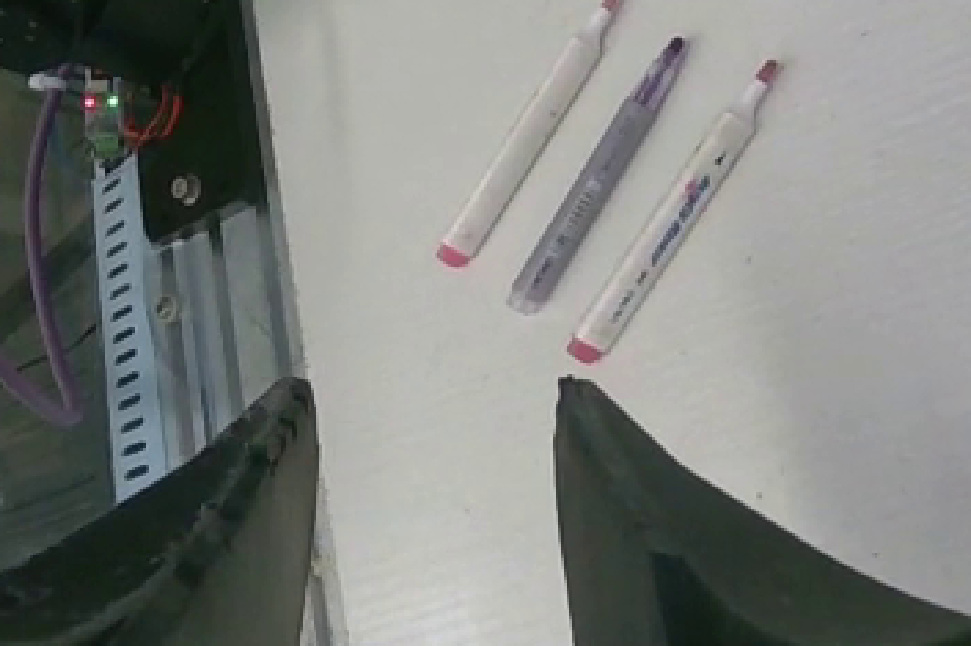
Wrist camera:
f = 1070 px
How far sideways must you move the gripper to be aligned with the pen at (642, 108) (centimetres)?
Relative to the jaws, the side-to-side position of the pen at (642, 108) is 6.5 centimetres to the right.

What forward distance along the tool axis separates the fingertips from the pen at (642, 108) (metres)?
In the pointing direction, the distance still to close between the jaws and the pen at (642, 108) is 0.184 metres.

